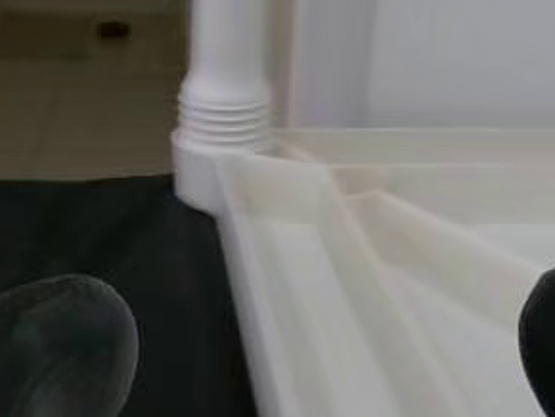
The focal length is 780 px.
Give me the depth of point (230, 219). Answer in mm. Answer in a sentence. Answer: The z-distance from the camera to point (230, 219) is 356 millimetres.
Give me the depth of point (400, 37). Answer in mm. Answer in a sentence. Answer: The z-distance from the camera to point (400, 37) is 451 millimetres.
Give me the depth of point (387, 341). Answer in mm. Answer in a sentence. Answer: The z-distance from the camera to point (387, 341) is 276 millimetres.
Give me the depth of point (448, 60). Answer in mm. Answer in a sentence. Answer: The z-distance from the camera to point (448, 60) is 459 millimetres.
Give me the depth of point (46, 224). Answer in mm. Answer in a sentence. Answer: The z-distance from the camera to point (46, 224) is 376 millimetres.
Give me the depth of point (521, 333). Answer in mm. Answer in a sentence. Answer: The z-distance from the camera to point (521, 333) is 104 millimetres.
